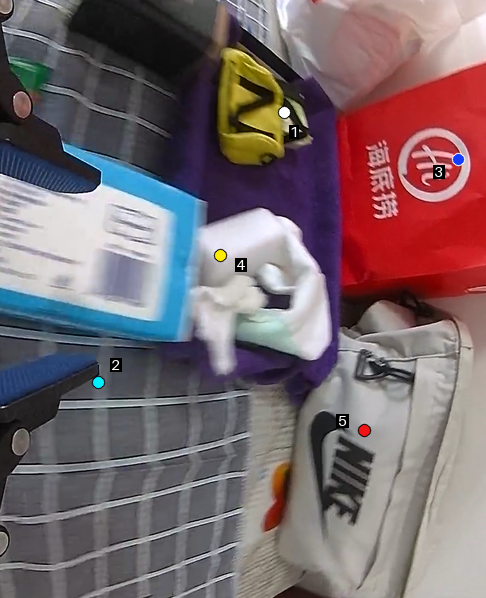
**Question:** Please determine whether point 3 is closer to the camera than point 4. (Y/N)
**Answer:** N

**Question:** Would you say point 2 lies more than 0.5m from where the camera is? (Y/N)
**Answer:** N

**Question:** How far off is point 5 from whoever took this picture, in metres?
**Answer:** 0.324

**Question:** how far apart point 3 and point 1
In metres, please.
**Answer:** 0.191

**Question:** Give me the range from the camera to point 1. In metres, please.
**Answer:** 0.344

